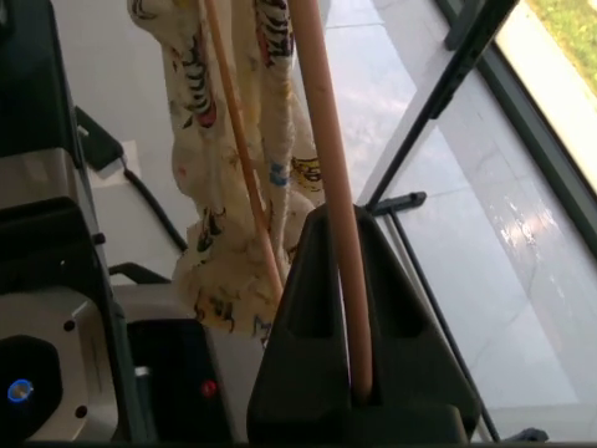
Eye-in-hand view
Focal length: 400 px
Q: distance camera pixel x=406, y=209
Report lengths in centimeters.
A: 119.4 centimeters
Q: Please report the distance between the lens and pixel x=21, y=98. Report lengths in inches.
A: 12.9 inches
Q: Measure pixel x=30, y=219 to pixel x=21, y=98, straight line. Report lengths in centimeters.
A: 10.9 centimeters
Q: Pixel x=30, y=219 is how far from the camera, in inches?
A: 11.6 inches
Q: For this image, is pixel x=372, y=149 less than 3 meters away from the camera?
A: yes
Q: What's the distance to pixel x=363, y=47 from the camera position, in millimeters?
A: 1437 millimeters
